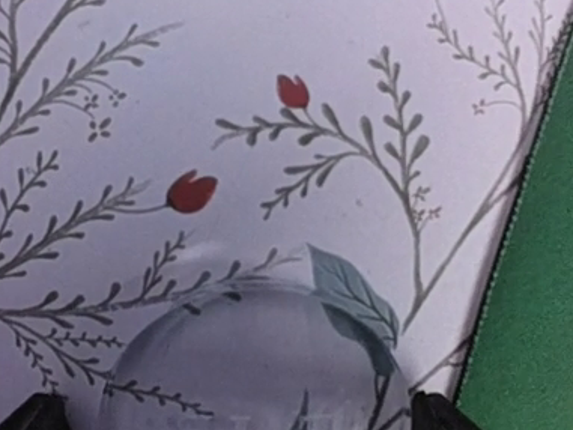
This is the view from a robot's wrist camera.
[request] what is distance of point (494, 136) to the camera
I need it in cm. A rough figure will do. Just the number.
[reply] 10
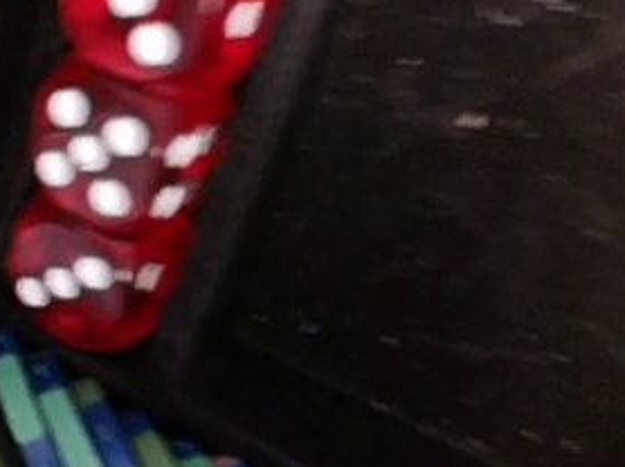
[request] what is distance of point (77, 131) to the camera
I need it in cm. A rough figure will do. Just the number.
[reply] 7
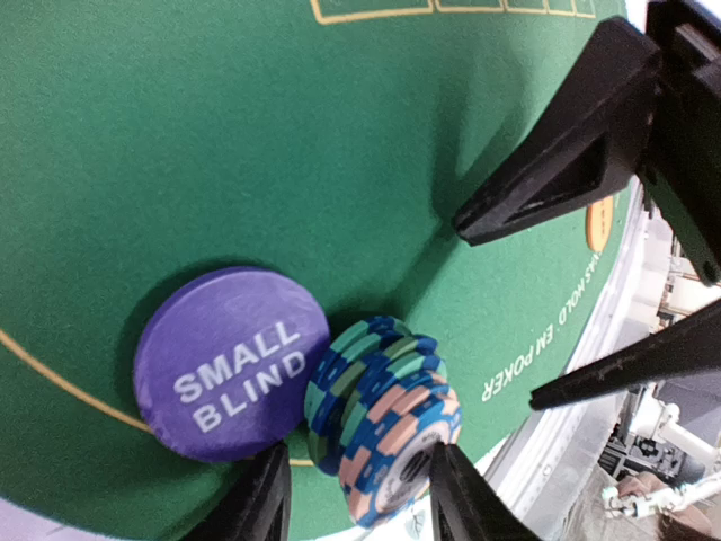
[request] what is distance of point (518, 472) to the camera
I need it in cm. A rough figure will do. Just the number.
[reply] 24
